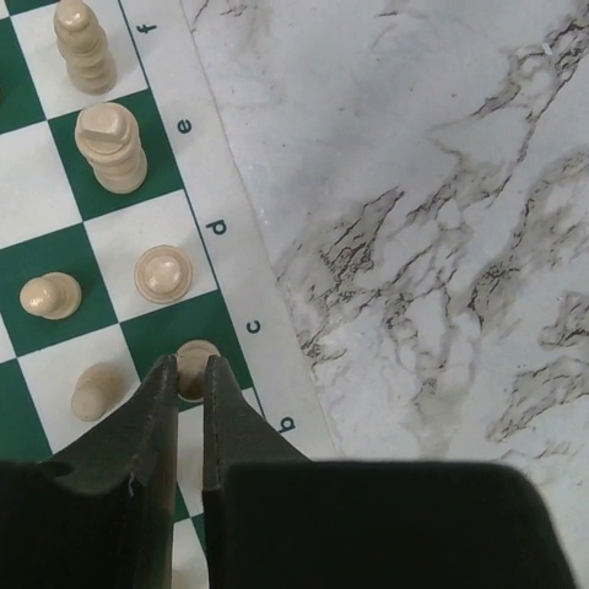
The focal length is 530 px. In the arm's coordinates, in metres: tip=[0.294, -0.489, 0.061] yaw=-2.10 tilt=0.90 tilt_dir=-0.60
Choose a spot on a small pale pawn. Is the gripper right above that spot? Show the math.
Small pale pawn: at (162, 266)
Going straight down, the gripper lands at: (189, 356)
Gap right in the picture ≈ -0.009 m
Gap up in the picture ≈ 0.027 m
Picture right, in the arm's axes = (cos(yaw), sin(yaw)) = (cos(-2.10), sin(-2.10)) = (-0.505, -0.863)
Picture up, in the arm's axes = (-sin(yaw), cos(yaw)) = (0.863, -0.505)
Move = gap right · picture right + gap up · picture up = -0.009 · (-0.505, -0.863) + 0.027 · (0.863, -0.505) = (0.028, -0.006) m
Goal = tip + move = (0.294, -0.489) + (0.028, -0.006) = (0.322, -0.495) m
Length of the move = √(0.028² + (-0.006)²) = 0.029 m
Lined up (within 0.02 m)? 0.029 ≥ 0.02, so no
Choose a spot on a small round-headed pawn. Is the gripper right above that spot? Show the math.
Small round-headed pawn: at (50, 293)
Going straight down, the gripper lands at: (189, 356)
Gap right in the picture ≈ -0.042 m
Gap up in the picture ≈ 0.021 m
Picture right, in the arm's axes = (cos(yaw), sin(yaw)) = (cos(-2.10), sin(-2.10)) = (-0.505, -0.863)
Picture up, in the arm's axes = (-sin(yaw), cos(yaw)) = (0.863, -0.505)
Move = gap right · picture right + gap up · picture up = -0.042 · (-0.505, -0.863) + 0.021 · (0.863, -0.505) = (0.039, 0.026) m
Goal = tip + move = (0.294, -0.489) + (0.039, 0.026) = (0.333, -0.463) m
Length of the move = √(0.039² + 0.026²) = 0.047 m
Lined up (within 0.02 m)? 0.047 ≥ 0.02, so no
